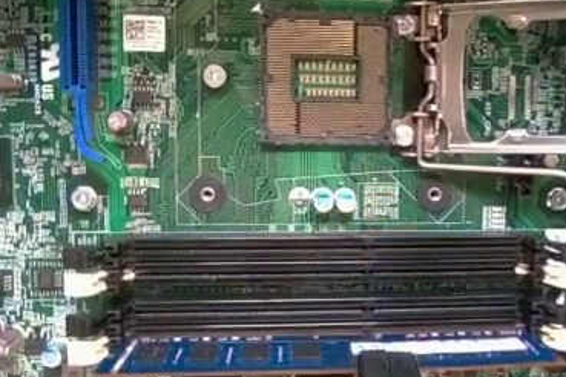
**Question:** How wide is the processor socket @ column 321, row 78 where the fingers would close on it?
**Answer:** It measures about 4 cm.

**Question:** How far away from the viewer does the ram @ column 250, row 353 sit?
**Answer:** I'd say 18 cm.

